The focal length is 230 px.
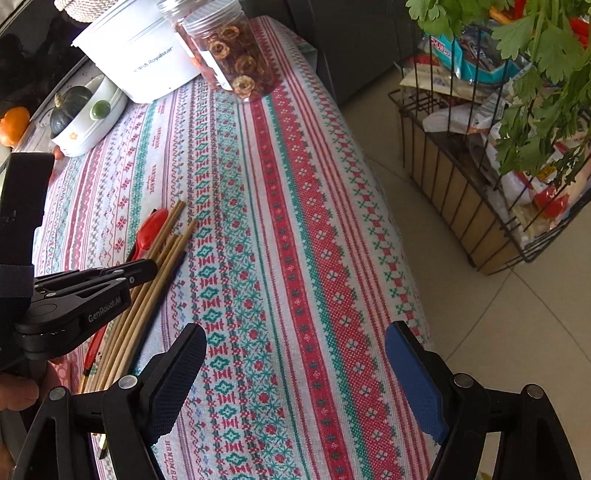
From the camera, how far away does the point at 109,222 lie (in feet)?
0.902

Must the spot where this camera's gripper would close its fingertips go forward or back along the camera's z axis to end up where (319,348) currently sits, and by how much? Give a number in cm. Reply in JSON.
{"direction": "forward", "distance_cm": 3.2}

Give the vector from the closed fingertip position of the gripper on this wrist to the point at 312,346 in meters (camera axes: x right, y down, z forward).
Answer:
(0.009, 0.025, 0.034)

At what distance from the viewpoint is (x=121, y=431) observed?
46 mm

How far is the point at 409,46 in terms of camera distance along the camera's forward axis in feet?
1.889

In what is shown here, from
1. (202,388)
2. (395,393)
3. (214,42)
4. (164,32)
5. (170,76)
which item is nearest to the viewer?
(395,393)

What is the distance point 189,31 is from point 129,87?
0.633ft

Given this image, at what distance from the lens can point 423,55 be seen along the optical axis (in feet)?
0.926

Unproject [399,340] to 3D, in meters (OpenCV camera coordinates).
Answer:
(0.039, 0.035, 0.095)

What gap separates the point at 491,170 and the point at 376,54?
0.483 meters

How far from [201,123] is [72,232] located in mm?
248

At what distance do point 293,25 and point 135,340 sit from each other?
1.994 ft

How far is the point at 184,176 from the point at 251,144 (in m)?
0.079

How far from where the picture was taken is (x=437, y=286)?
439 millimetres

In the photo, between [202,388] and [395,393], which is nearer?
[395,393]

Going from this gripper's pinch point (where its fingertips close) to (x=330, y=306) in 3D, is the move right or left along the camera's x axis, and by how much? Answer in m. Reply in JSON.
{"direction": "right", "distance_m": 0.020}

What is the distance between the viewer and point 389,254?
177 millimetres

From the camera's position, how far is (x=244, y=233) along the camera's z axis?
21.2cm

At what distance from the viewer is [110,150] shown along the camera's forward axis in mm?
338

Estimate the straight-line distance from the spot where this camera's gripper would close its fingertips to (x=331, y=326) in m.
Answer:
0.041

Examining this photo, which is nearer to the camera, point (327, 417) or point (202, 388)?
point (327, 417)

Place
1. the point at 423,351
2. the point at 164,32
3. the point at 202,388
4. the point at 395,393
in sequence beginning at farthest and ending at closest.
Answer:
1. the point at 164,32
2. the point at 202,388
3. the point at 395,393
4. the point at 423,351

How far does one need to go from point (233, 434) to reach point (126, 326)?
0.136 meters

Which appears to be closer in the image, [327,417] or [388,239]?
[327,417]

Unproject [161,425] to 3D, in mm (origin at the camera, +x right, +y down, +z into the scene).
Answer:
(-40, 52, 60)

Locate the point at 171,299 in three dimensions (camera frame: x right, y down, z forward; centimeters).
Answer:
(-10.5, 4.3, 21.0)

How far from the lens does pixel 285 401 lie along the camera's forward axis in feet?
0.504
